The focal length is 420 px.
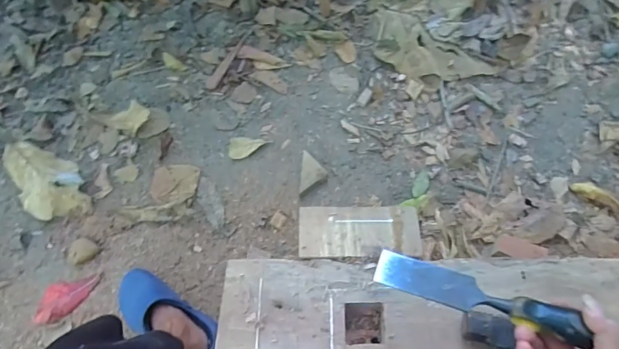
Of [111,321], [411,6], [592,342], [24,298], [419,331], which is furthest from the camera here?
[411,6]

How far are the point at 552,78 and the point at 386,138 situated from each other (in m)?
0.484

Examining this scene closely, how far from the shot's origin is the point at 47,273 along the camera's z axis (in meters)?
0.957

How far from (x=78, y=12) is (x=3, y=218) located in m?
0.663

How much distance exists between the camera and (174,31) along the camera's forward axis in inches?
49.65

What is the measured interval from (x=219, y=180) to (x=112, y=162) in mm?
280

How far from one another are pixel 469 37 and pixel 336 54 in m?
0.372

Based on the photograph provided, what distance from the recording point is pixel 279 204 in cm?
101.7

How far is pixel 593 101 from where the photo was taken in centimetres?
110.6

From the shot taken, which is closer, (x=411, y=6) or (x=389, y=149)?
(x=389, y=149)

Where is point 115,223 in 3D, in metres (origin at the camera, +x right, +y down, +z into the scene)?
(-0.466, 0.116, 1.008)

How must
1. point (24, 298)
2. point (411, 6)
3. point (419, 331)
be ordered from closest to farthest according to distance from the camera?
point (419, 331)
point (24, 298)
point (411, 6)

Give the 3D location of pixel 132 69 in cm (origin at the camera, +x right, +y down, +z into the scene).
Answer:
(-50.8, -30.0, 120.8)

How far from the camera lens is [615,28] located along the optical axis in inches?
46.43

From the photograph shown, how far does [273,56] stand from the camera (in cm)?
120.9

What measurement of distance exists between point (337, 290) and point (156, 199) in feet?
2.045

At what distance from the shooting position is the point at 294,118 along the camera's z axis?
1124 millimetres

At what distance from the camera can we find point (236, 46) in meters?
1.223

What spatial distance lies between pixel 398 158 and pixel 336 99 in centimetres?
24.0

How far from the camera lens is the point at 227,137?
111.0 centimetres

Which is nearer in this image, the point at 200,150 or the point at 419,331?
the point at 419,331

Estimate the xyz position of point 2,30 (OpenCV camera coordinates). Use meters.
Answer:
(-0.916, -0.430, 1.255)

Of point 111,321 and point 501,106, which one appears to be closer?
point 111,321
